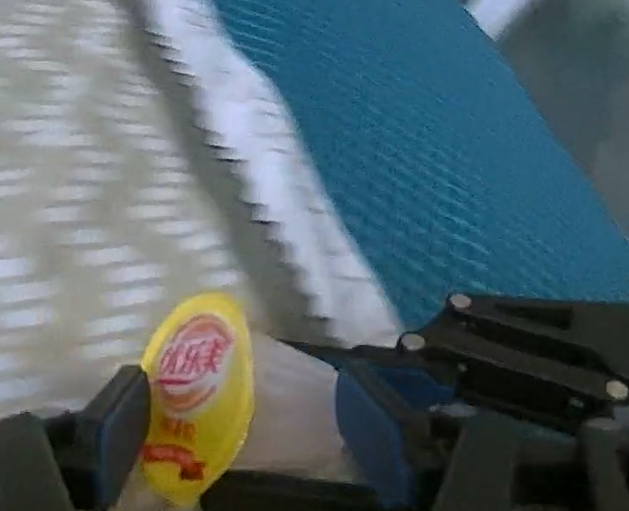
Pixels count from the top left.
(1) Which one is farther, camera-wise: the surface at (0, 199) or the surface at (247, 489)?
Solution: the surface at (0, 199)
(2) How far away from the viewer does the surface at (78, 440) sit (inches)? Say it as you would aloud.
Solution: four inches
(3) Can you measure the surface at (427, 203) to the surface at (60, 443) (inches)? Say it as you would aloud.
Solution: nine inches
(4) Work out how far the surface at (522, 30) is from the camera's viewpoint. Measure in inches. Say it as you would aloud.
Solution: twenty-five inches
